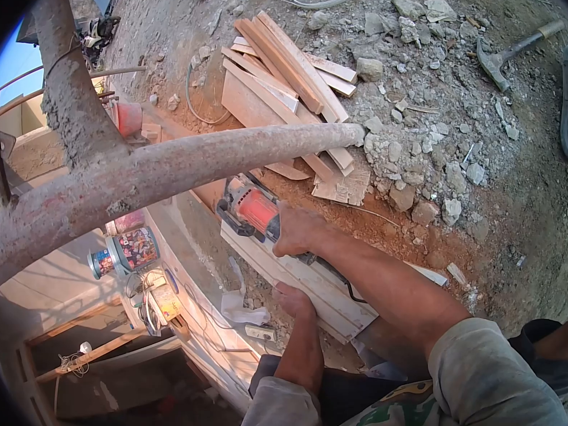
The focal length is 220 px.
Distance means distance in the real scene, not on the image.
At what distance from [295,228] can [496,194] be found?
0.391m

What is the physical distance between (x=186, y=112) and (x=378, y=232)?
0.998 meters

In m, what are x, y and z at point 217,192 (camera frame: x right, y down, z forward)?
(-0.207, -0.063, 0.665)

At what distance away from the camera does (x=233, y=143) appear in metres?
0.173

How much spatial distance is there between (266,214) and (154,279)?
1.720 m

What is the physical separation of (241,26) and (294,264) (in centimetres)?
76.1

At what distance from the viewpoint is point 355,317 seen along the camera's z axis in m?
0.434

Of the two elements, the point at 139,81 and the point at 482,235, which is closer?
the point at 482,235

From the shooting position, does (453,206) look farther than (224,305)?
No

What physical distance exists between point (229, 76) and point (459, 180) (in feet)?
2.327

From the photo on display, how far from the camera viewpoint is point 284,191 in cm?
60.9

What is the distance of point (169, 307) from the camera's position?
1.519 m

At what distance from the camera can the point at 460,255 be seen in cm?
35.2

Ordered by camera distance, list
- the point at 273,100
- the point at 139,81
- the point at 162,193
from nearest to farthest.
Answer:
1. the point at 162,193
2. the point at 273,100
3. the point at 139,81

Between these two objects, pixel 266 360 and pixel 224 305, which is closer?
pixel 266 360

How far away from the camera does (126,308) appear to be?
5.588 ft

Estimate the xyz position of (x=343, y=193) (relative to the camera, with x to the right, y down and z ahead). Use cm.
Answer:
(12.3, -4.0, 44.5)

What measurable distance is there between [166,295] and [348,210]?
1.648 metres

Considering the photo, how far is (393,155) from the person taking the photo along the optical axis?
1.185 feet

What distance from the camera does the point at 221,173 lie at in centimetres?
17.2

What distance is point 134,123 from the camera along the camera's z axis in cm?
112.2

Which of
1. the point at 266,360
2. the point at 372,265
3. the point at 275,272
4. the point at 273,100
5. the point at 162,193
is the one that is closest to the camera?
the point at 162,193

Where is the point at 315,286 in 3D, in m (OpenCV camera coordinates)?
(0.070, 0.168, 0.487)
